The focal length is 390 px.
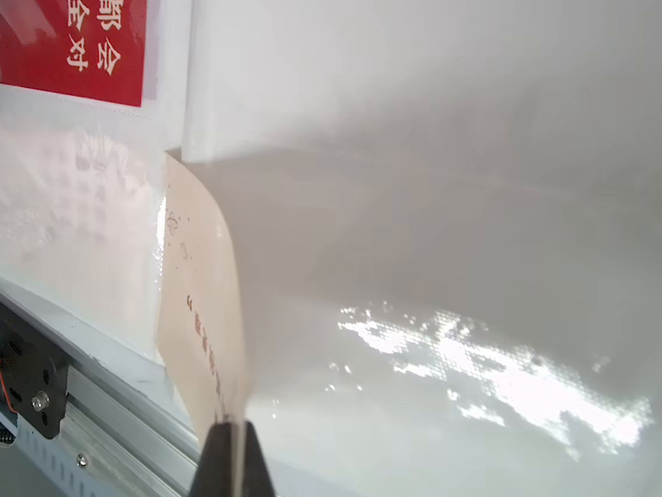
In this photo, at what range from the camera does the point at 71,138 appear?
182 mm

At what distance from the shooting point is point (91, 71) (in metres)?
0.17

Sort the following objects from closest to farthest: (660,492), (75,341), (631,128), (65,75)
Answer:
(631,128) → (660,492) → (65,75) → (75,341)

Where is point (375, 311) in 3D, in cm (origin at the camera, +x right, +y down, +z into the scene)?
(1.4, 2.1, 15.7)

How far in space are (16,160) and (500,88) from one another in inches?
9.83

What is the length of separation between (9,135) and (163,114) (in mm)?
127

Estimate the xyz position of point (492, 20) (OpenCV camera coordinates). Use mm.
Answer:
(44, -61, 124)

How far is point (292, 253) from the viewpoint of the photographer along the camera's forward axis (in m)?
0.16

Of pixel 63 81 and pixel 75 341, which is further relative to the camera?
pixel 75 341

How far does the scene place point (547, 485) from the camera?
0.16 metres

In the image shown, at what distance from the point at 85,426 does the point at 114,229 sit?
147mm

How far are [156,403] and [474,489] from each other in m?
0.16

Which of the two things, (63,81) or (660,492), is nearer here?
(660,492)

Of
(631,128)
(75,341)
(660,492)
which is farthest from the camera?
(75,341)

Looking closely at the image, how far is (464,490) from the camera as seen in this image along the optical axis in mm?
166

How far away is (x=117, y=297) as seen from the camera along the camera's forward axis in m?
0.20

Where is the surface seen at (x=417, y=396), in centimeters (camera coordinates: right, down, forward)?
(2.9, 5.0, 16.1)

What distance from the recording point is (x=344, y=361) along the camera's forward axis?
0.17m

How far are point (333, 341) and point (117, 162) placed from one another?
130 mm

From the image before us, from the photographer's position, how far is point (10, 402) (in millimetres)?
256

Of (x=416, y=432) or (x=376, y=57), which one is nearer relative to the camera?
(x=376, y=57)

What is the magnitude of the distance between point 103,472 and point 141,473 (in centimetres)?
3.8

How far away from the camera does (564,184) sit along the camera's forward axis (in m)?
0.13
